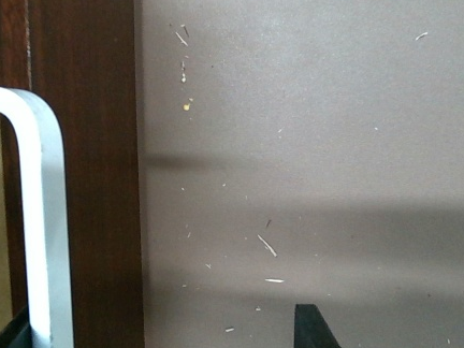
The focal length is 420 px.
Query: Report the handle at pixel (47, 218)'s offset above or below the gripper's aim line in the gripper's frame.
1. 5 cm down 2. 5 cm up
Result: 2
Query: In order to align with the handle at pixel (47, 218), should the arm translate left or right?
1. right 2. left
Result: 2
